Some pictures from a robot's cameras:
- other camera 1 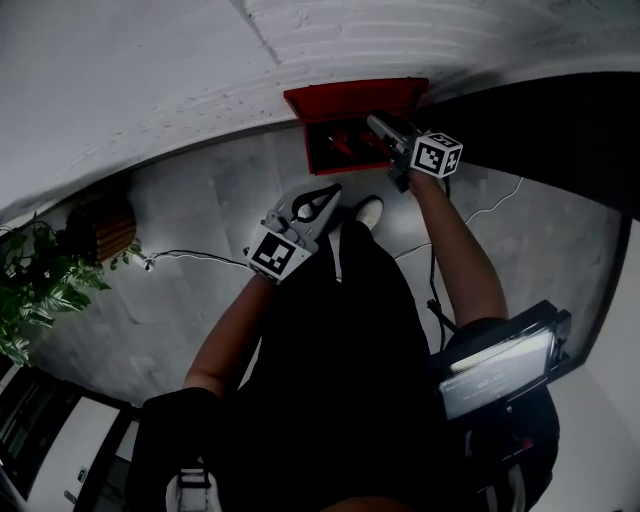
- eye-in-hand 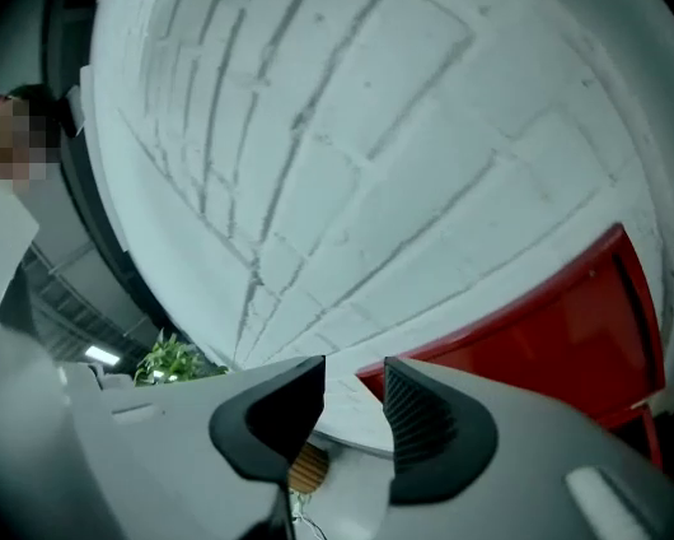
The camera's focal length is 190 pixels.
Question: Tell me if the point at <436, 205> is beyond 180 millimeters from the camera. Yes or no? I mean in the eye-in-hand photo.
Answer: No

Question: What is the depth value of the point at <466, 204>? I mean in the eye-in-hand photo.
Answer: Roughly 99 millimeters

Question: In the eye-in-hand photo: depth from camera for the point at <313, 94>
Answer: Roughly 107 millimeters

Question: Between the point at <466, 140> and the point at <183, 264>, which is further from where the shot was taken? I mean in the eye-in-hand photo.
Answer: The point at <183, 264>

